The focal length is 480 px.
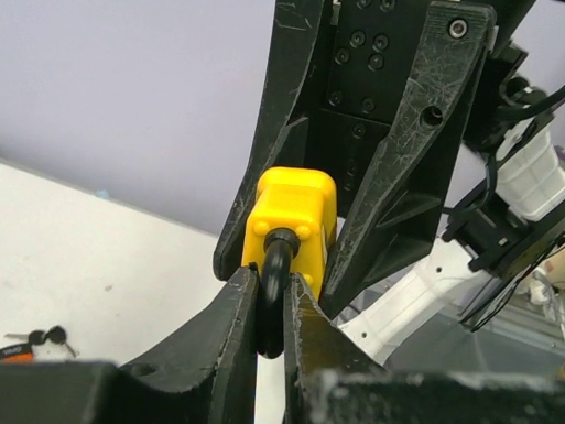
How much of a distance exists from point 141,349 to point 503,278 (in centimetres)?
49.4

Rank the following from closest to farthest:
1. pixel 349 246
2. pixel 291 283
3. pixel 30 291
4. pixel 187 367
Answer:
pixel 187 367 → pixel 291 283 → pixel 349 246 → pixel 30 291

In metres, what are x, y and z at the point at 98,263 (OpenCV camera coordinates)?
(-0.299, 0.085, 0.777)

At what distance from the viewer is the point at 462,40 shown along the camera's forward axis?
6.47 inches

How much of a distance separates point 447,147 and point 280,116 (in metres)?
0.06

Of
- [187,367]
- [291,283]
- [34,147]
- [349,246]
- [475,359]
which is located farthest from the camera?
[34,147]

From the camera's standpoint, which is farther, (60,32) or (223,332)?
(60,32)

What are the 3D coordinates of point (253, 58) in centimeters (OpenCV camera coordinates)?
(-4.2, -22.7, 71.4)

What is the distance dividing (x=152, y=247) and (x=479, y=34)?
73.8 cm

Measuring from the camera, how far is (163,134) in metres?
0.83

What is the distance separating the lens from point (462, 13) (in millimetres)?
164

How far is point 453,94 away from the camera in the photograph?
0.16m

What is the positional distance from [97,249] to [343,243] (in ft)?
2.36

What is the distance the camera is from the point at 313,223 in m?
0.14

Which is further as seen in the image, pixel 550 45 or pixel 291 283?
pixel 550 45

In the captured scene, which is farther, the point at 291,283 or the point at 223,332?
the point at 291,283

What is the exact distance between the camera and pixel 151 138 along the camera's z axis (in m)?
0.84

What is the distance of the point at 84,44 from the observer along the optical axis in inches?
29.99

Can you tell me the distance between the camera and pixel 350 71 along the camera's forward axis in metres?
0.20

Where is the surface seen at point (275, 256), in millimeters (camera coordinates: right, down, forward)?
(-2, 13, 136)

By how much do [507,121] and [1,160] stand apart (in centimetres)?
90.5

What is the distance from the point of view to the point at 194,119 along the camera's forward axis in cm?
79.9

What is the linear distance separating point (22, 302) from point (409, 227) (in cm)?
67.2
